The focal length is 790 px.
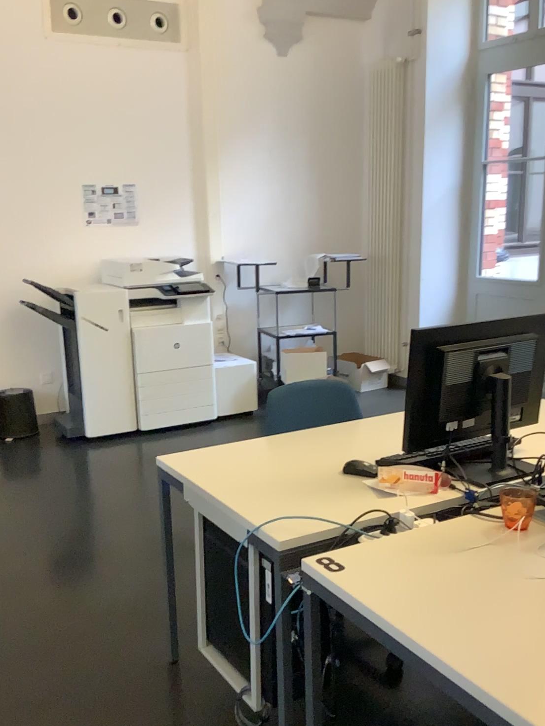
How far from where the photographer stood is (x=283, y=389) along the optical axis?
9.86ft

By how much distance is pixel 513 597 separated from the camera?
61.7 inches

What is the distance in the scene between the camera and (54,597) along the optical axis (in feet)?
10.2

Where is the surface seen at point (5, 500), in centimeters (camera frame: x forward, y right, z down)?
(420, -143, 74)

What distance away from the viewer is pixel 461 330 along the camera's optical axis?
2.22 m

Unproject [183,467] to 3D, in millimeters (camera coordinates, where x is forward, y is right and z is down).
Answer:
(2401, -272, 320)

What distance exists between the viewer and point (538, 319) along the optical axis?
2048 mm

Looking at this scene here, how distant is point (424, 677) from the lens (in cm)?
241

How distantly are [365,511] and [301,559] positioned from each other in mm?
290

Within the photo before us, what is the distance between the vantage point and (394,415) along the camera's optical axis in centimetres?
301

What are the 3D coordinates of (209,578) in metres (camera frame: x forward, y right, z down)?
(2.36, -0.19, 0.65)

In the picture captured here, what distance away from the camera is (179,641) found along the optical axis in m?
2.66

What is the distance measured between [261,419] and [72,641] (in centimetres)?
104

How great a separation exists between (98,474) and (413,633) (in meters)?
3.43

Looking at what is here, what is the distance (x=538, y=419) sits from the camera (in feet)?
6.97

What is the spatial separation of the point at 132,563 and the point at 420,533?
185cm
